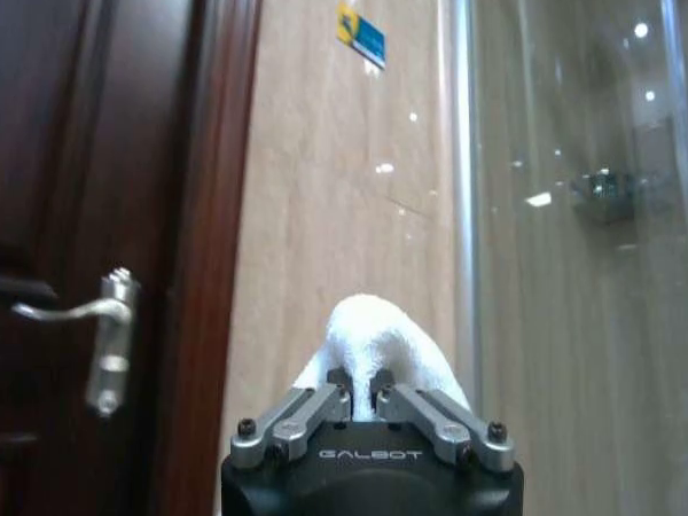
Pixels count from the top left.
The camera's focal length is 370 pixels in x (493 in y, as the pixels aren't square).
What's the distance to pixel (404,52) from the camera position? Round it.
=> Depth: 82 cm.
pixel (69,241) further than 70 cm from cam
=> No
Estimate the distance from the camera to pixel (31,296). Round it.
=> I'd say 46 cm.
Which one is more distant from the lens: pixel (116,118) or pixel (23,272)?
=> It would be pixel (116,118).
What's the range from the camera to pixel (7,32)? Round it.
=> I'd estimate 49 cm.
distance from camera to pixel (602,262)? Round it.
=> 120 cm.
